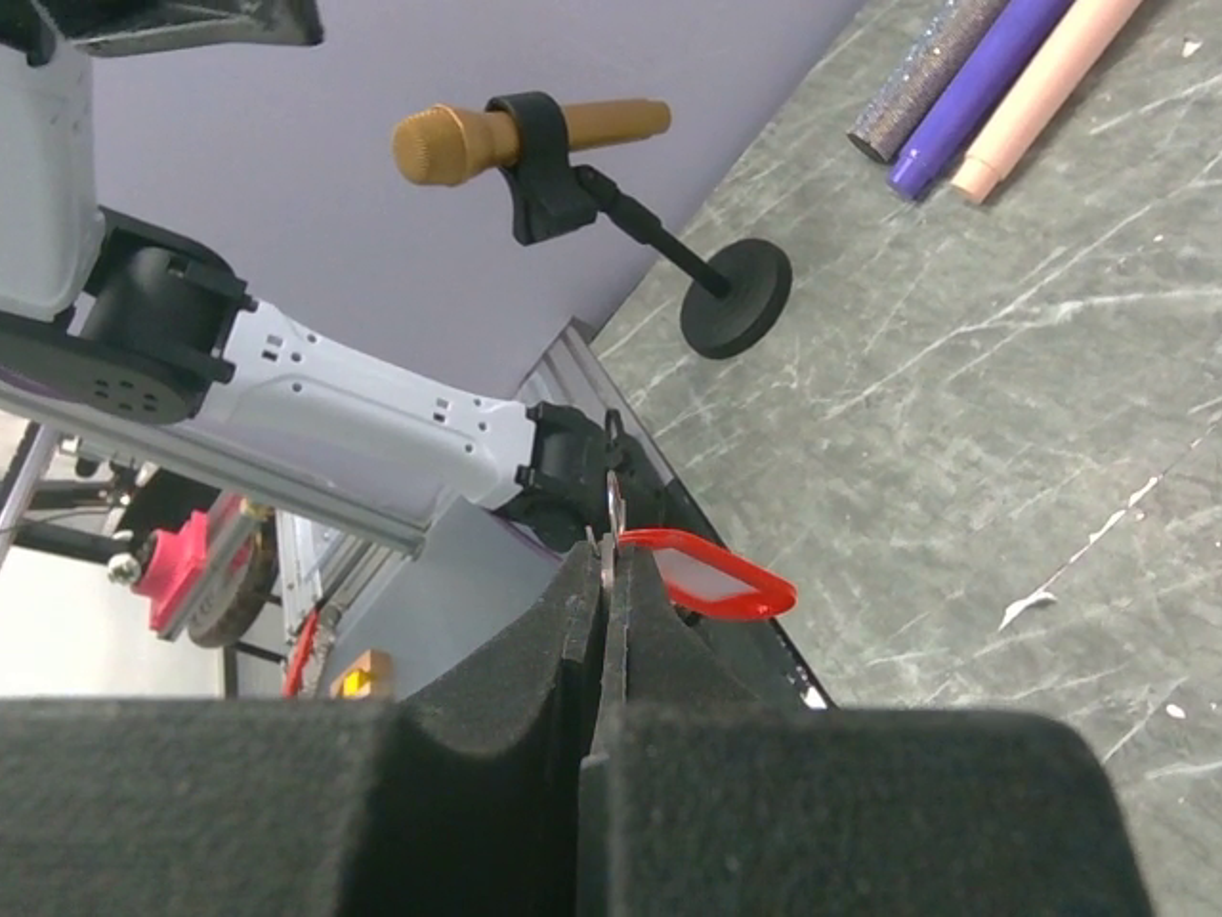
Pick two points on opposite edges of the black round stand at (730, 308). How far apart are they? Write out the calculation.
Physical span ≈ 10.8 cm
Edges: (699, 354), (774, 245)
Apparent span = sqrt((774 - 699)^2 + (354 - 245)^2) = 132 px
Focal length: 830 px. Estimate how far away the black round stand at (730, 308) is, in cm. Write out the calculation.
Depth = focal length * physical span / apparent span = 830 * 10.8 / 132 = 67.9 cm
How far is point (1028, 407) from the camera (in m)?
0.49
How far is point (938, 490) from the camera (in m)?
0.51
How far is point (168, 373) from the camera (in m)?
0.44
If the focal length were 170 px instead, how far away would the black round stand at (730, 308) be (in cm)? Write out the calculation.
Depth = focal length * physical span / apparent span = 170 * 10.8 / 132 = 13.9 cm
